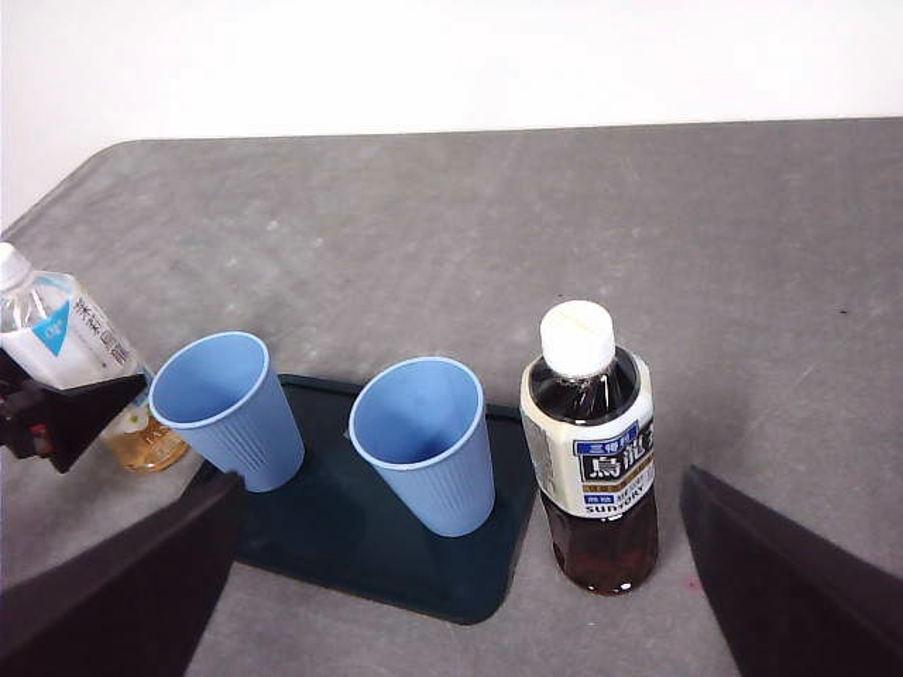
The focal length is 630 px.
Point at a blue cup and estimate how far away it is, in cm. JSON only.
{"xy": [217, 394], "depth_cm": 47.5}
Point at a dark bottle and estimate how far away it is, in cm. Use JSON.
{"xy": [587, 388], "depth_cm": 27.5}
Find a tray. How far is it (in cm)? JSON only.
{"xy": [333, 528], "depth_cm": 45.4}
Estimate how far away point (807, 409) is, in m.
0.447
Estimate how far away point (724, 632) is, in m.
0.107
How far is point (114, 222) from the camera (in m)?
0.823
